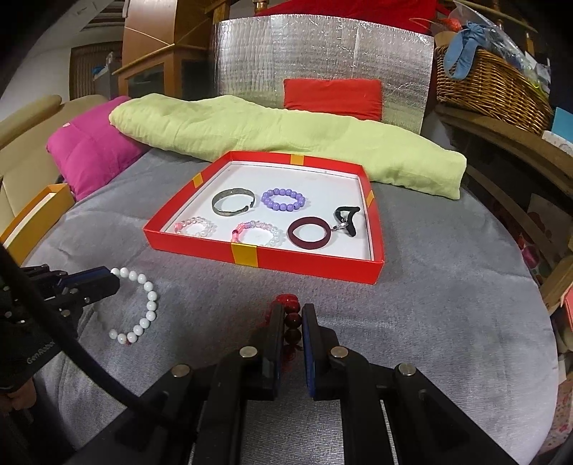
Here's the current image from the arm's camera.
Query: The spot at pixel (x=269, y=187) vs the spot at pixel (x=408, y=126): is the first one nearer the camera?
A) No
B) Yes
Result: B) Yes
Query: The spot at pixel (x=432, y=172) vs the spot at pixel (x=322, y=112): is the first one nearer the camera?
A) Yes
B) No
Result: A) Yes
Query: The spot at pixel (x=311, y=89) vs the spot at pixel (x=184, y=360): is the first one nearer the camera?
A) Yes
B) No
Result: B) No
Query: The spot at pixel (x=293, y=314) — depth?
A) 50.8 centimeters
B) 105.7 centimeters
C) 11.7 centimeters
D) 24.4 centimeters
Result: C) 11.7 centimeters
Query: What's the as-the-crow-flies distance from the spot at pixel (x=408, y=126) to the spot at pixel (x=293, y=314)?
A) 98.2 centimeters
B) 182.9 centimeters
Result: A) 98.2 centimeters
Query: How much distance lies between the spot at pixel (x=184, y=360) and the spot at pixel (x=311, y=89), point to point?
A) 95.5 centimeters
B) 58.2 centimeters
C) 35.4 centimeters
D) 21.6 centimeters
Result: A) 95.5 centimeters
